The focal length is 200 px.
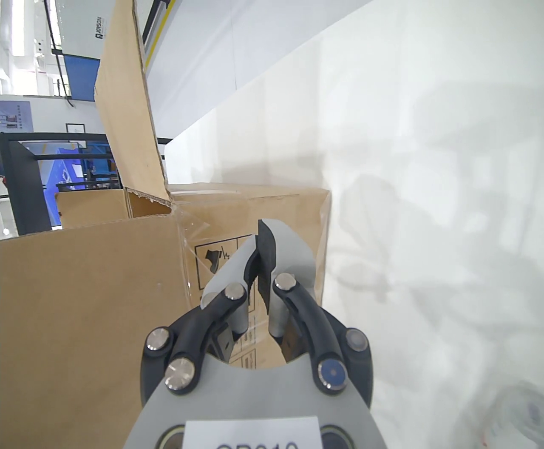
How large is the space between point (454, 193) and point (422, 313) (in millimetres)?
103

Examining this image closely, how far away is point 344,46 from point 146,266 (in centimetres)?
23.9

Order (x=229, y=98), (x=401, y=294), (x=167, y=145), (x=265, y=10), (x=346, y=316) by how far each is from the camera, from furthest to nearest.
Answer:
(x=265, y=10) > (x=167, y=145) > (x=229, y=98) > (x=346, y=316) > (x=401, y=294)

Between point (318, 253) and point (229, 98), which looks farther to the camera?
point (229, 98)

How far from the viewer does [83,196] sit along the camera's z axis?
0.304 metres

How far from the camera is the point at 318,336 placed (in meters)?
0.066

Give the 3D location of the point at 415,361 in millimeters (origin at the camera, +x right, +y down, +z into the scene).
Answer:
(139, 125, 180)

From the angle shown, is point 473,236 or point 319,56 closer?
point 473,236

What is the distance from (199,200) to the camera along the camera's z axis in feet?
0.422

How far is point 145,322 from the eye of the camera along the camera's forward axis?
0.122 meters

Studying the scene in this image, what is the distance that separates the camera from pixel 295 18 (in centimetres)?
91.6

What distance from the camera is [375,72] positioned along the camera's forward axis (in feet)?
0.521

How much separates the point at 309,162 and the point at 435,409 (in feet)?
0.875

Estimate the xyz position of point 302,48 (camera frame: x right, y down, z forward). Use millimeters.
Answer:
(41, -189, 207)

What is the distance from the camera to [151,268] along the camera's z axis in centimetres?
11.8

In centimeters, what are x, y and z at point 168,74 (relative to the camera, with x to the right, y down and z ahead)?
(-111.1, -174.9, 228.1)

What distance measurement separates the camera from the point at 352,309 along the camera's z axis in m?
0.225

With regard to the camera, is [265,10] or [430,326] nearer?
[430,326]

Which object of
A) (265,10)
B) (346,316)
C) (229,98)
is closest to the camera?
(346,316)

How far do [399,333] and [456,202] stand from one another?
129 mm

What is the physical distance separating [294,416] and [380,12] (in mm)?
252

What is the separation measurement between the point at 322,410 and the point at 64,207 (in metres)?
0.412

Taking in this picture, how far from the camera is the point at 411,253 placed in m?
0.167
